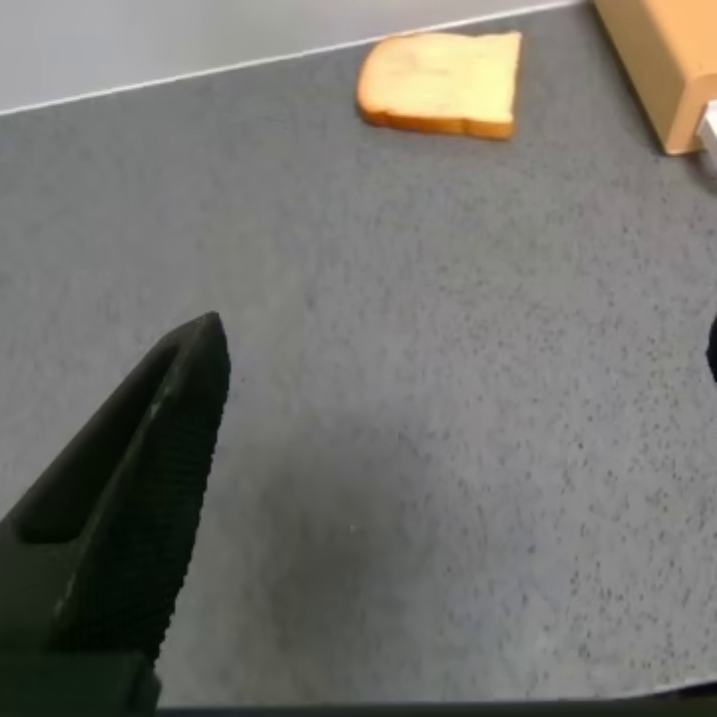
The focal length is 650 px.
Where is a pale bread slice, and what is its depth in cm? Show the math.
Position in the image: (437, 76)
Endpoints: (360, 73), (515, 86)
Apparent size = sqrt((515 - 360)^2 + (86 - 73)^2) = 156 px
Actual size: about 13.0 cm
Distance from the camera = focal length * actual size / apparent size = 650 * 13.0 / 156 = 54.2 cm
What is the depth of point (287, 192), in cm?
51.3
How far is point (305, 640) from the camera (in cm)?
36.2
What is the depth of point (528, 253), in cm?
46.8
